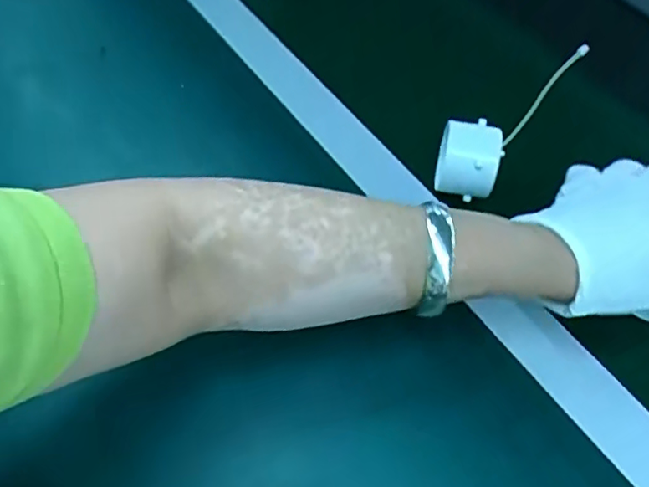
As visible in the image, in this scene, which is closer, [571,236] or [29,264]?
[29,264]

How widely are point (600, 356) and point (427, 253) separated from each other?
0.34 meters

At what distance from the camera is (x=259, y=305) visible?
30.5cm

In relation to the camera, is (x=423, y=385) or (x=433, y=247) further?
(x=423, y=385)

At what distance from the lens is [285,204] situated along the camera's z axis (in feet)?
0.99

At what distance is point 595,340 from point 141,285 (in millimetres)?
441

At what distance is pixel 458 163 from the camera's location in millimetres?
410

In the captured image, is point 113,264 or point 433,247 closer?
point 113,264

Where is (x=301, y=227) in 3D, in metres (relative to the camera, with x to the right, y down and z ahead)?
(-0.012, -0.008, 0.297)

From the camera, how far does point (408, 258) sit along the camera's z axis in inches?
12.30

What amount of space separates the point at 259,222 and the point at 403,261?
79mm

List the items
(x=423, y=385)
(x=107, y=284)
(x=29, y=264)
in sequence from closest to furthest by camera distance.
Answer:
(x=29, y=264)
(x=107, y=284)
(x=423, y=385)

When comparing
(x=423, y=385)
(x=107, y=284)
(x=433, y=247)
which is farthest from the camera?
(x=423, y=385)

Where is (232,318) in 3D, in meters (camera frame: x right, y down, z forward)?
(-0.048, 0.039, 0.309)

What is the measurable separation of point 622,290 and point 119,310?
0.854ft

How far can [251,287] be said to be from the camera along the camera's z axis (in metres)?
0.30

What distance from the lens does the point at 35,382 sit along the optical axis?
0.754ft

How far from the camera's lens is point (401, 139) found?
139.9 centimetres

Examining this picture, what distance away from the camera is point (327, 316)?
32.9 centimetres

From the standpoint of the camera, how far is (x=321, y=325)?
334 millimetres

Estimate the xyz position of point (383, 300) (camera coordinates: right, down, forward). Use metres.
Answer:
(0.032, 0.031, 0.327)

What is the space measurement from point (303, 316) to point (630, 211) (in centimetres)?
19.7

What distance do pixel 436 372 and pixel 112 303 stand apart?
18.8 cm
